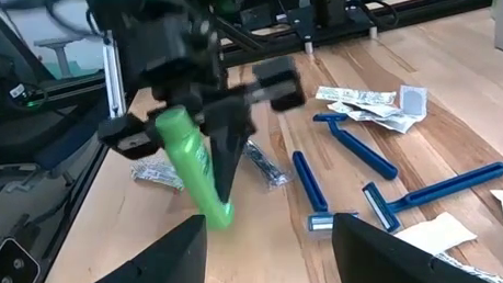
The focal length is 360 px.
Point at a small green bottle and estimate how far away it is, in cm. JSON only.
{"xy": [186, 150], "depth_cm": 23.7}
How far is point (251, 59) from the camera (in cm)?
61.2
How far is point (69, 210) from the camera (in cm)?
37.9
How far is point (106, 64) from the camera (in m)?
0.57
